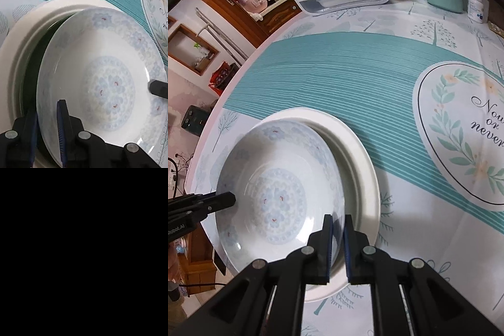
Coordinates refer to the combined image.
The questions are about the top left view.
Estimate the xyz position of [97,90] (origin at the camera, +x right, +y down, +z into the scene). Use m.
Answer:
(0.015, 0.006, 0.164)

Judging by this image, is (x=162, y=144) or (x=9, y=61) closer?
(x=9, y=61)

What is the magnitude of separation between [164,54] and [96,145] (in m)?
0.268

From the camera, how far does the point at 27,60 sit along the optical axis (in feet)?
0.413

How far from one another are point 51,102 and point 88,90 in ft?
0.135

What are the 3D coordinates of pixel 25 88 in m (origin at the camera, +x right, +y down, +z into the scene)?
(-0.049, 0.005, 0.126)

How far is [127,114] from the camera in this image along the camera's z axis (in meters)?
0.184

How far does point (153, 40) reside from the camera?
0.263 meters

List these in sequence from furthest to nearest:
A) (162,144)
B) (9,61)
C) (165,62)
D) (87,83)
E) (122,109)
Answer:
(165,62)
(162,144)
(122,109)
(87,83)
(9,61)

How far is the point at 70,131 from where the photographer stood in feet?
0.286

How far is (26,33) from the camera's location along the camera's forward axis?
0.122 metres

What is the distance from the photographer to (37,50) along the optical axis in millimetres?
133

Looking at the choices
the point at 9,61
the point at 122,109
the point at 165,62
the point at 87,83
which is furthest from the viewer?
the point at 165,62

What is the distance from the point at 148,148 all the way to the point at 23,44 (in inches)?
7.33

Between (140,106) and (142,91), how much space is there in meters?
0.018

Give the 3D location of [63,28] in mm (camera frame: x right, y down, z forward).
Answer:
(-16, -46, 124)

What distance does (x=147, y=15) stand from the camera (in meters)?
0.264

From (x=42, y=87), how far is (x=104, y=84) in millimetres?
74

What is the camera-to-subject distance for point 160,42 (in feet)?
0.908

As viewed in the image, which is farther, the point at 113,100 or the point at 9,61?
the point at 113,100

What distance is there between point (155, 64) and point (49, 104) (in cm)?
14.7

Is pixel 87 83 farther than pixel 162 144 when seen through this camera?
No

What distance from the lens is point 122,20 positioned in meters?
0.168
